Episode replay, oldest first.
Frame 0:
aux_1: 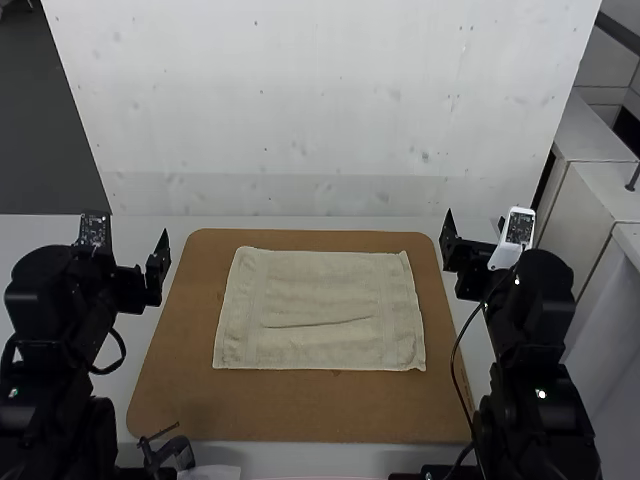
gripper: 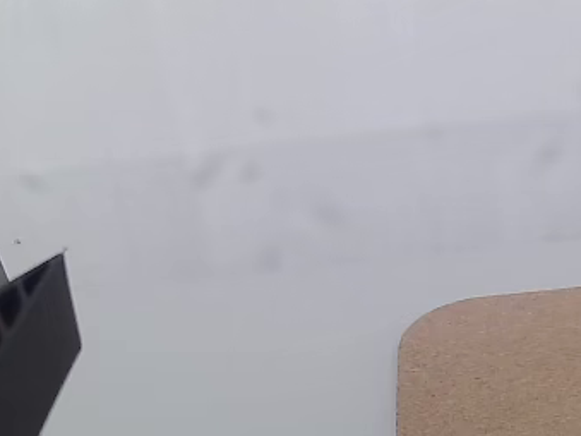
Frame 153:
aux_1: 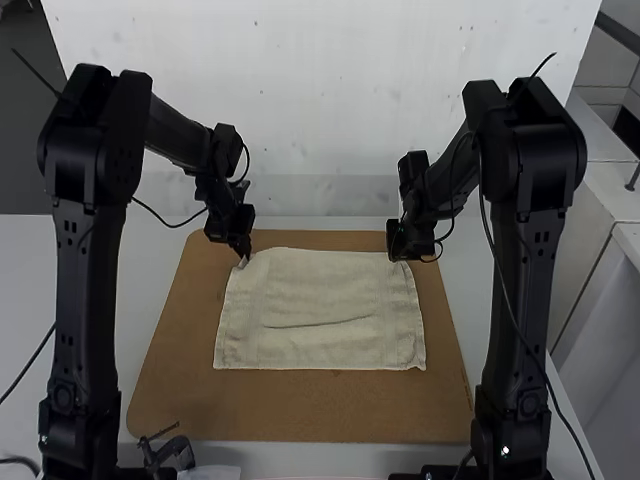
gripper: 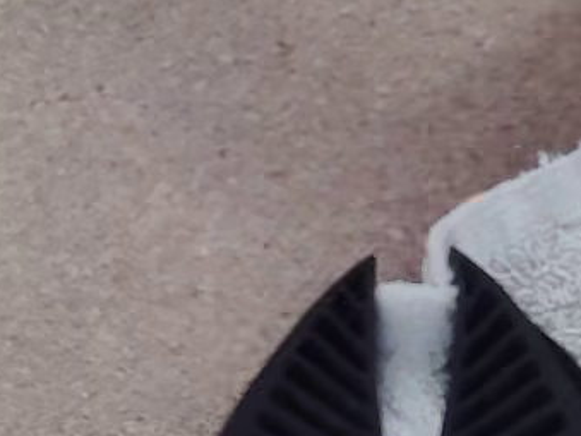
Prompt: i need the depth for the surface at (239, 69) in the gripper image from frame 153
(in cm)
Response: I'd estimate 12.8 centimetres.

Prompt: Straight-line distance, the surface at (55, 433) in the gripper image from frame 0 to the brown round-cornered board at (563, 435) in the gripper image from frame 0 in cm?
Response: About 24.2 centimetres.

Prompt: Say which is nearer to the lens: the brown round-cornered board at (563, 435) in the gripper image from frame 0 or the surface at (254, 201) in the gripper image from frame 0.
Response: Should be the brown round-cornered board at (563, 435) in the gripper image from frame 0.

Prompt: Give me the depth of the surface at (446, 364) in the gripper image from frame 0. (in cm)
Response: I'd estimate 43.1 centimetres.

